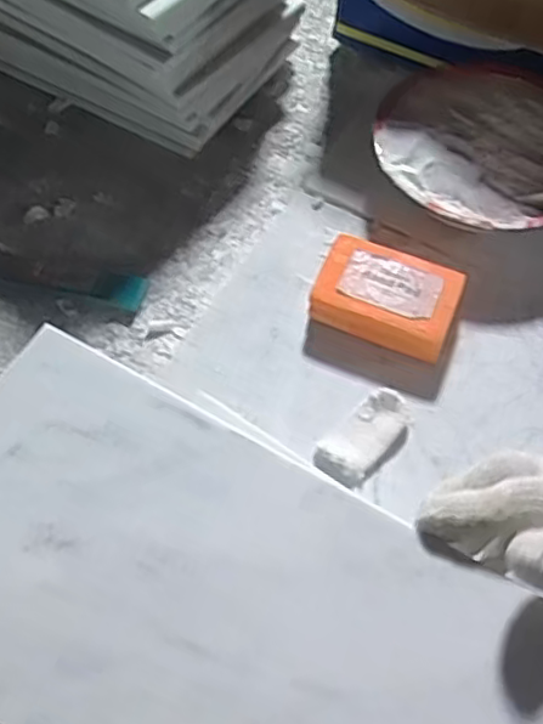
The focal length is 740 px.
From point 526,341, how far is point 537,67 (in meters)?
0.23

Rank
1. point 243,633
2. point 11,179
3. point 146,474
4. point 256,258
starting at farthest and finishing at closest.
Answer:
point 11,179, point 256,258, point 146,474, point 243,633

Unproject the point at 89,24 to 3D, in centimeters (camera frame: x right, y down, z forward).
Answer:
(-13.4, -24.8, 52.4)

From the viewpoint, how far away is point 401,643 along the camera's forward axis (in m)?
0.33

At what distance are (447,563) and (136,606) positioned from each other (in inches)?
5.34

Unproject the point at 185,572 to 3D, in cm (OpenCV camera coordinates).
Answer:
(-3.7, 8.9, 34.1)

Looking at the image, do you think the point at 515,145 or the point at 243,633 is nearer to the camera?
the point at 243,633

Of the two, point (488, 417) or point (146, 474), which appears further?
point (488, 417)

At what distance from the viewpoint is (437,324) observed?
0.47 metres

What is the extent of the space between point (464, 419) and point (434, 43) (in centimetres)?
32.4

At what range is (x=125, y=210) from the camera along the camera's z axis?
58.0 cm

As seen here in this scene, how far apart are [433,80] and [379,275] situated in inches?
7.44

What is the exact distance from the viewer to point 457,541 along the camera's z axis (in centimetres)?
33.9

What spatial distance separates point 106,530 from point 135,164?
346 millimetres

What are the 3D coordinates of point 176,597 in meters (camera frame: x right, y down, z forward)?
(-0.040, 0.098, 0.336)

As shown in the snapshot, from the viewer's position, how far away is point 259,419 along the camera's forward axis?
0.48 m

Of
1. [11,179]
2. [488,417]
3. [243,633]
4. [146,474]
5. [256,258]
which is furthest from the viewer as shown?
[11,179]

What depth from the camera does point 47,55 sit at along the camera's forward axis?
1.995 ft

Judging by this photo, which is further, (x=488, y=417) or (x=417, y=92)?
(x=417, y=92)

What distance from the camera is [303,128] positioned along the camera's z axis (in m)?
0.61

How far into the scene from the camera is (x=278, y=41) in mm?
592

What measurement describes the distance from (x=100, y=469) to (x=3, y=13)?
0.44 meters

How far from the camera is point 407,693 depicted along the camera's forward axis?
32.1 cm
